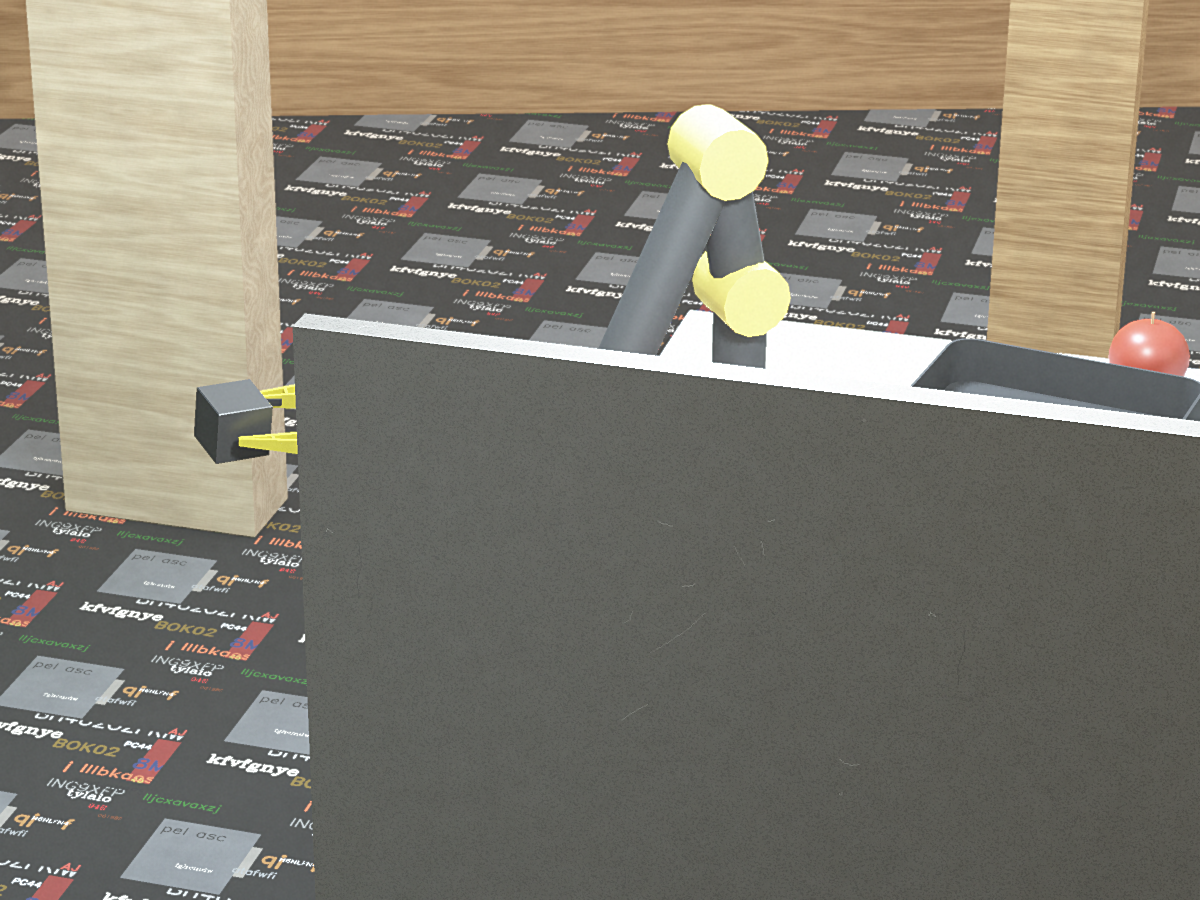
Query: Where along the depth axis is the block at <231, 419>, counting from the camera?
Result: 2.18 m
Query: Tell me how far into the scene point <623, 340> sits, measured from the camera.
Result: 2.26 m
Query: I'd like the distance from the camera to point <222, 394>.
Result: 2.20 m
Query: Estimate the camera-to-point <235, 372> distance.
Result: 3.94 m
